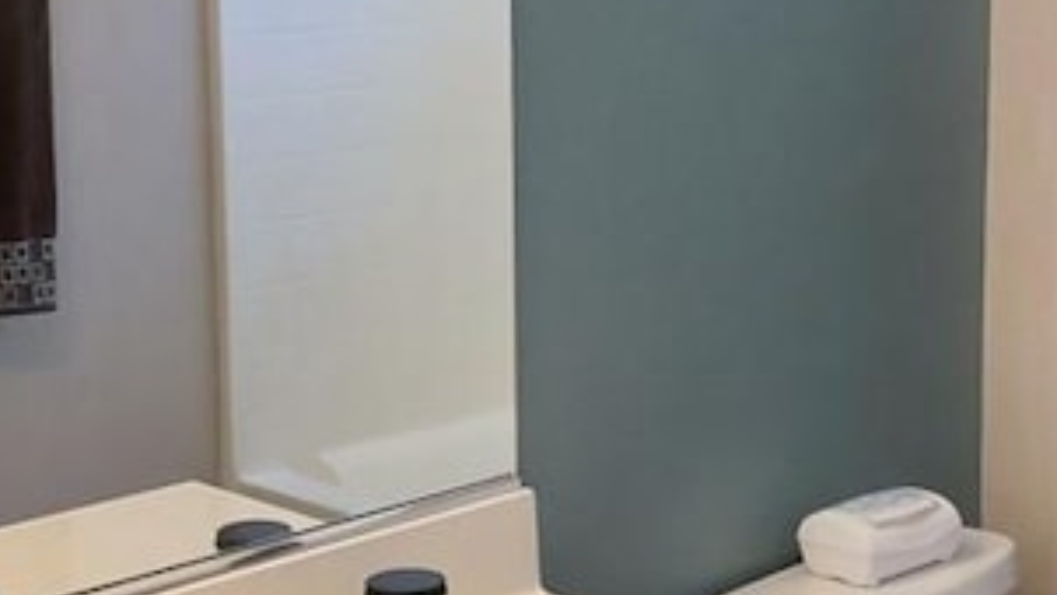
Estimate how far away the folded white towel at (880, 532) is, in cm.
263.1
